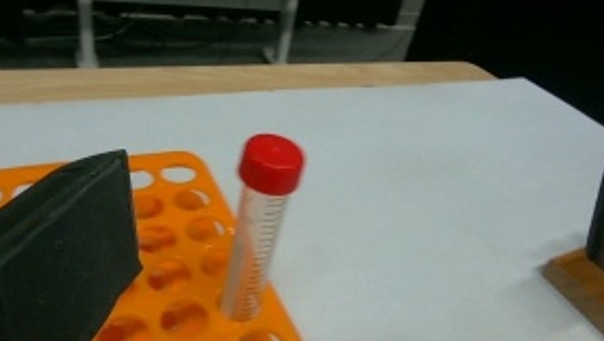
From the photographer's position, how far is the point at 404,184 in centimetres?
37.4

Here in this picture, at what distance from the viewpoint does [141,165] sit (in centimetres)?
25.2

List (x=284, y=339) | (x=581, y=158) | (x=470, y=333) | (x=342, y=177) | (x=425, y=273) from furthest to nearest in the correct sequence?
(x=581, y=158) > (x=342, y=177) > (x=425, y=273) > (x=470, y=333) > (x=284, y=339)

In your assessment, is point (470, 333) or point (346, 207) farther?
point (346, 207)

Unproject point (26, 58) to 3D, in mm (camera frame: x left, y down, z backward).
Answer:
(967, -395, -1641)

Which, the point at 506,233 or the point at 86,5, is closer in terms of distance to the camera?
the point at 506,233

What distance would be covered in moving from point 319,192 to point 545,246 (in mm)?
176

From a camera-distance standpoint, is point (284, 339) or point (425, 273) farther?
point (425, 273)

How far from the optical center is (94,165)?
83 mm

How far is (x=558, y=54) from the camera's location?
3.638 ft

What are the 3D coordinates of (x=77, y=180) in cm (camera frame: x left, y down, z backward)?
(3.7, 0.2, -7.7)

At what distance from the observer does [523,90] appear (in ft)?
2.001

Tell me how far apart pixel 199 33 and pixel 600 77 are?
1.644 m

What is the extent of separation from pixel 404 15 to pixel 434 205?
2.653 metres

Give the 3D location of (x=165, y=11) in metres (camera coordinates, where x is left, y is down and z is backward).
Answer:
(0.638, -0.746, -2.162)

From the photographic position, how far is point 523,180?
41.7cm

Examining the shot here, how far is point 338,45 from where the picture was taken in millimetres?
2348

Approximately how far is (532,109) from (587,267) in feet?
0.991

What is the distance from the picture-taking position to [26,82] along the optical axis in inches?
16.27

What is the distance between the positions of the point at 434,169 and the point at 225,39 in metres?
1.879

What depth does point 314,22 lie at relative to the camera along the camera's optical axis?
247.4 centimetres

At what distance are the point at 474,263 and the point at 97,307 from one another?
28.2 centimetres

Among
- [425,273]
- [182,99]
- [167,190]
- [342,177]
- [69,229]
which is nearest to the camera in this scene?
[69,229]
